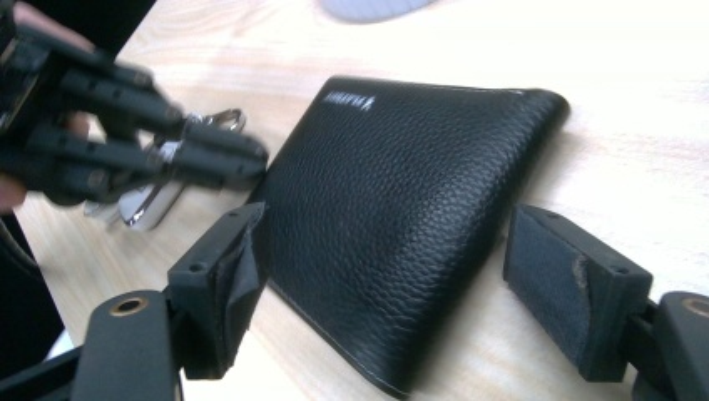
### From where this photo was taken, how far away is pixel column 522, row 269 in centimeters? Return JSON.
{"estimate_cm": 8.4}

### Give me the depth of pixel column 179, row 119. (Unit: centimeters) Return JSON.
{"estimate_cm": 17.3}

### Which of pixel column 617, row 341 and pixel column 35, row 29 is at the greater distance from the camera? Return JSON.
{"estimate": "pixel column 35, row 29"}

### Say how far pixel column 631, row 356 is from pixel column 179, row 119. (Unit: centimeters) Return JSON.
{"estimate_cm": 18.4}

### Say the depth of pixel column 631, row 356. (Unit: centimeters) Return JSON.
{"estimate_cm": 6.3}

